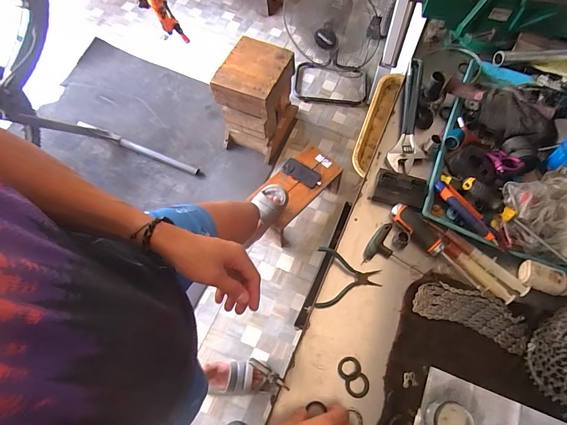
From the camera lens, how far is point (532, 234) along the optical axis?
52.7 cm

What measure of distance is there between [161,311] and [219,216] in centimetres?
40.2

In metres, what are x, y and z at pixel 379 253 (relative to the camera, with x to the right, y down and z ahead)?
(0.178, 0.074, 0.584)

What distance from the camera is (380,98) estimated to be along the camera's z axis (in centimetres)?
87.3

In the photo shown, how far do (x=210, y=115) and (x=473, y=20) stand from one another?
4.659 ft

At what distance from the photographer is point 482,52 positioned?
0.770m

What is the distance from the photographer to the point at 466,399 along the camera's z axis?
475 millimetres

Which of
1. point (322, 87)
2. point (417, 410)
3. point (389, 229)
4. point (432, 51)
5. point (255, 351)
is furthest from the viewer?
point (322, 87)

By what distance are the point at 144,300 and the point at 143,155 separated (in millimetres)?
1428

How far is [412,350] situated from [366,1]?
197.8 cm

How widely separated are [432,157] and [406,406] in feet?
1.517

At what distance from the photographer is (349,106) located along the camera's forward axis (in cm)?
187.4

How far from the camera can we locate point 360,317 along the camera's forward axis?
542 mm

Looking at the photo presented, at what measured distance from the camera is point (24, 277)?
285 mm

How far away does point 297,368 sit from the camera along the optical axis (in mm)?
515

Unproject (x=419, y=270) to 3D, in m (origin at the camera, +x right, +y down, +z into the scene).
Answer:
(0.246, 0.104, 0.567)

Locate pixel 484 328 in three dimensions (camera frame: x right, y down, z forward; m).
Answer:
(0.336, 0.194, 0.514)

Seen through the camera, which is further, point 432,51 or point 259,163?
point 259,163

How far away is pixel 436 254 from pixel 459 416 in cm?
24.9

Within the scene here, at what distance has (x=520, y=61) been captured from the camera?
2.358 feet

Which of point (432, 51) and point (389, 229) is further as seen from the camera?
point (432, 51)

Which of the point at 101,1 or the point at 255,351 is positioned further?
the point at 101,1

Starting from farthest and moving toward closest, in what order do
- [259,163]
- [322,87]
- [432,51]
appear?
[322,87]
[259,163]
[432,51]
